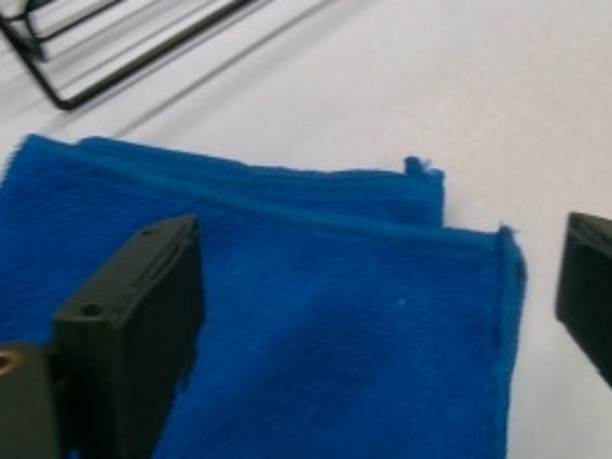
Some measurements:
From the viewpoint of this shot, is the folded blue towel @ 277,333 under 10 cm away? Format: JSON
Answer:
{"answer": false}
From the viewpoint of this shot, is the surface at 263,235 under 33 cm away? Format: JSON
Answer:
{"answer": true}
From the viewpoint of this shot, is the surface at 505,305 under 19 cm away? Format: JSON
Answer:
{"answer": true}
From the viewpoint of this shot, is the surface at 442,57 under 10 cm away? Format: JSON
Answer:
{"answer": false}
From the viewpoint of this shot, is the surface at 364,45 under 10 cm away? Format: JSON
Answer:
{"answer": false}
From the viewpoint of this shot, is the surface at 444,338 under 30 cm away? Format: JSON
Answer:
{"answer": true}
